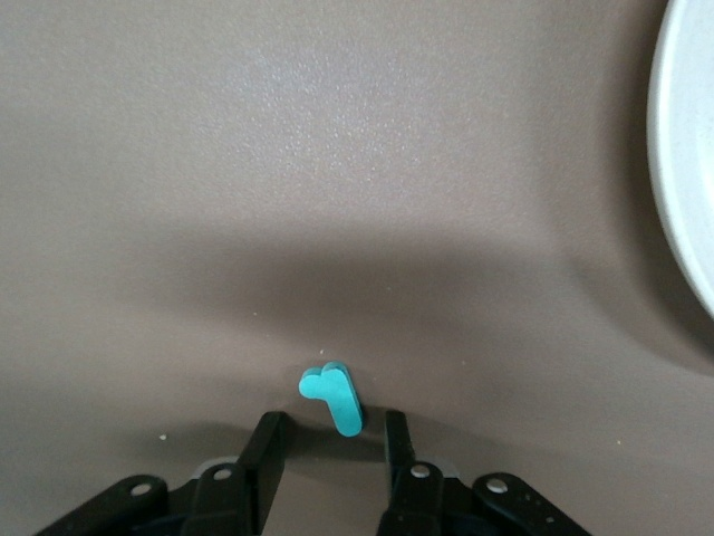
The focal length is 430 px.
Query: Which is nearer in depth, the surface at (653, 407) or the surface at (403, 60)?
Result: The surface at (403, 60)
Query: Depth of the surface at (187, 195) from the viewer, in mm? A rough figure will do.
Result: 141 millimeters
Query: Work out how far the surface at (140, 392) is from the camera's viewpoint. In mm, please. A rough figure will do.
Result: 154 millimeters
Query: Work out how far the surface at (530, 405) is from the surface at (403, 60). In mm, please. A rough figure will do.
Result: 126 millimeters
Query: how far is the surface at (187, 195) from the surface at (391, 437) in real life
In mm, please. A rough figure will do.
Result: 103 millimeters
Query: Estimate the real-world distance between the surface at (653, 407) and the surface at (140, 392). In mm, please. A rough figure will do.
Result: 185 millimeters
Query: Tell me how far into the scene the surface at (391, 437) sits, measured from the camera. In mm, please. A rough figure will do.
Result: 140 millimeters
